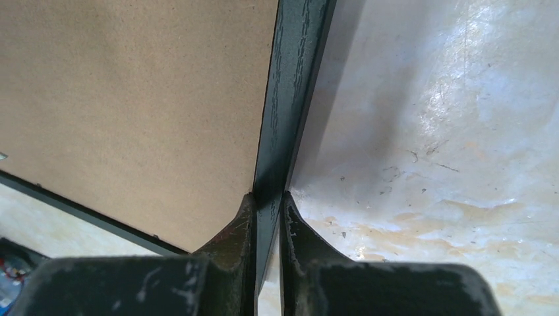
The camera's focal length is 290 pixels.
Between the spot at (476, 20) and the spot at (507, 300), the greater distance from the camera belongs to the spot at (507, 300).
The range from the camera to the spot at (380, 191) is one hundred thirty-four millimetres.
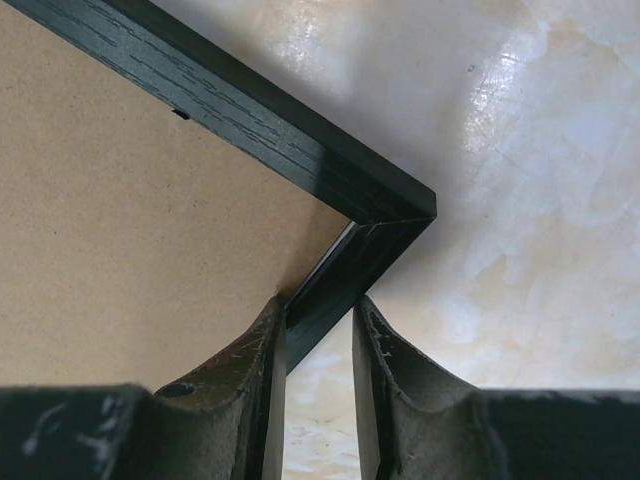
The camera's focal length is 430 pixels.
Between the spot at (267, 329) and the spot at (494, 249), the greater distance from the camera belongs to the spot at (494, 249).
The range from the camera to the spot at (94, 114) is one hundred twenty-six millimetres.
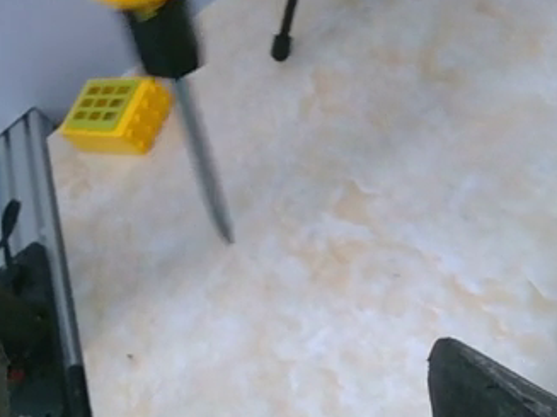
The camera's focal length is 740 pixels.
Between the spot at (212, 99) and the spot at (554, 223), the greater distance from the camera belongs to the spot at (212, 99).
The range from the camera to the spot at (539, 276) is four hundred nine millimetres.
